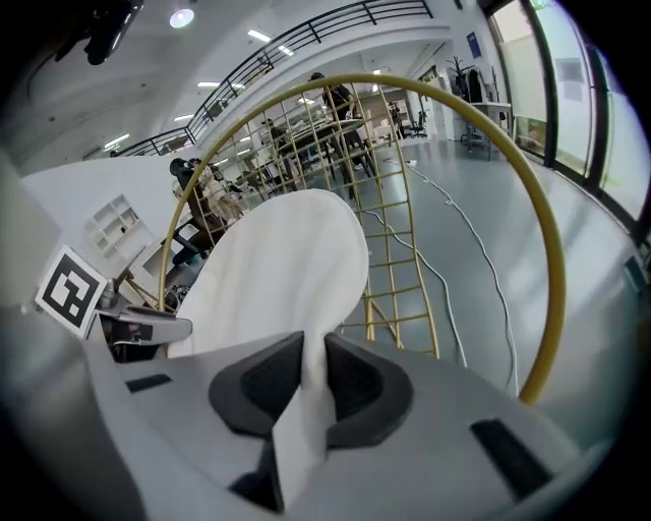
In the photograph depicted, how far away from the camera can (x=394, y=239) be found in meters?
0.921

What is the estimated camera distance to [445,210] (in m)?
0.895

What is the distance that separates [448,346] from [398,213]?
961mm

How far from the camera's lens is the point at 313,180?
2.802 m

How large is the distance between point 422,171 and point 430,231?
1203 mm

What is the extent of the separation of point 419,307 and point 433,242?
16.82 inches

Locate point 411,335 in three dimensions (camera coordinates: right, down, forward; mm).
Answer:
(366, 294, 520)

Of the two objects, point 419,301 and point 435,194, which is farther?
point 435,194

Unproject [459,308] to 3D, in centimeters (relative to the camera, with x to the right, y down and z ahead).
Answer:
(58.5, 20.0, 49.4)

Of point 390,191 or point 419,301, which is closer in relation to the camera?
point 419,301

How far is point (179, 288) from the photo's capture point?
57.57 inches

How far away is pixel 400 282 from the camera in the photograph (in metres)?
0.706

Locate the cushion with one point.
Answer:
(280, 275)

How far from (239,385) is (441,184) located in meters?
1.769

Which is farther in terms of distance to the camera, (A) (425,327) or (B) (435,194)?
(B) (435,194)

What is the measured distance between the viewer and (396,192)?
131.8 cm

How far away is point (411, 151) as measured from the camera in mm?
2283

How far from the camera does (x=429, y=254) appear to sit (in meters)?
0.729
